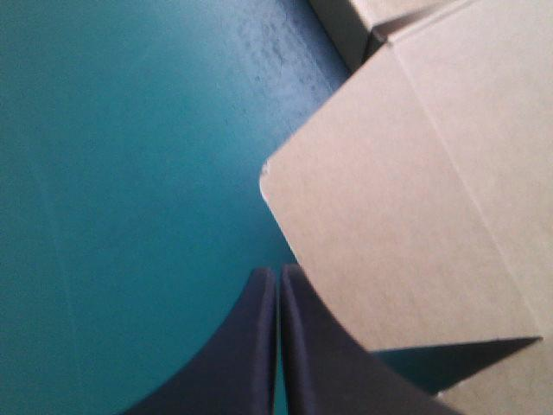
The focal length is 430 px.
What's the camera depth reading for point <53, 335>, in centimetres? 33.2 centimetres
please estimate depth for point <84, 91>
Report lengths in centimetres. 34.9 centimetres
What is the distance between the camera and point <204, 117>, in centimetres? 32.9 centimetres
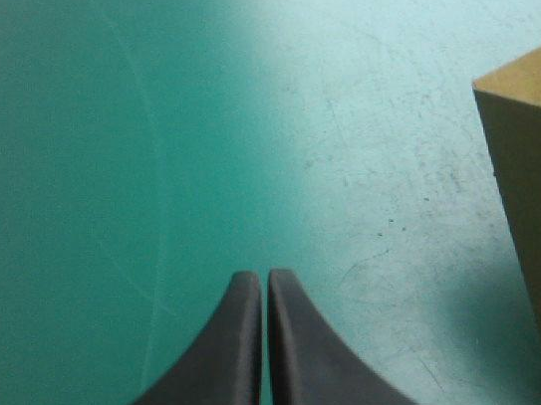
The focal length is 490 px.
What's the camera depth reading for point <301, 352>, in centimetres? 8.2 centimetres
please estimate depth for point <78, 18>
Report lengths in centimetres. 51.6 centimetres
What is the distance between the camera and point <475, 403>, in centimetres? 28.7 centimetres
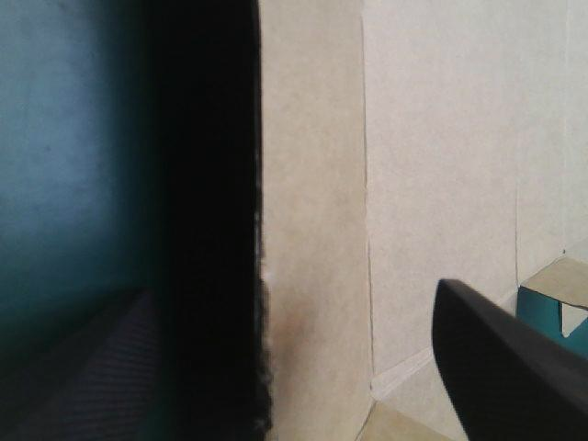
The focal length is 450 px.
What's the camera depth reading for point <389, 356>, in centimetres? 21.8 centimetres
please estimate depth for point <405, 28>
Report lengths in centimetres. 20.9 centimetres
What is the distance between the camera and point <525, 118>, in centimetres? 31.2 centimetres
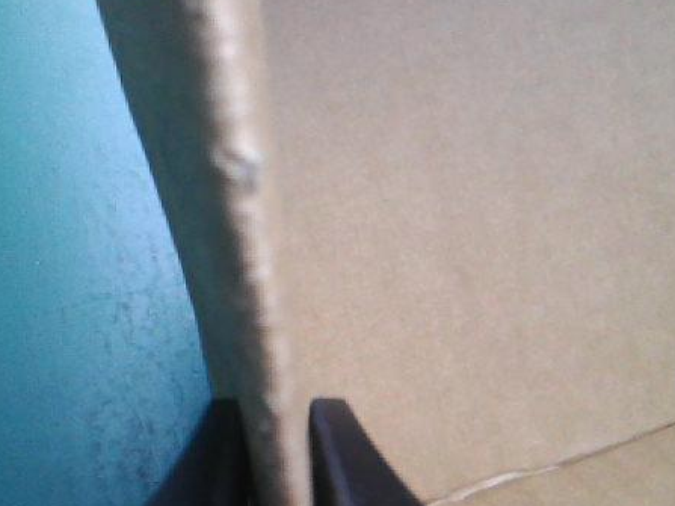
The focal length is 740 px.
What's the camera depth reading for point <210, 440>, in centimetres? 9.9 centimetres
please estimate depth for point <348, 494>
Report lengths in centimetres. 8.7 centimetres
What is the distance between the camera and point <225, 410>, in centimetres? 10.9 centimetres
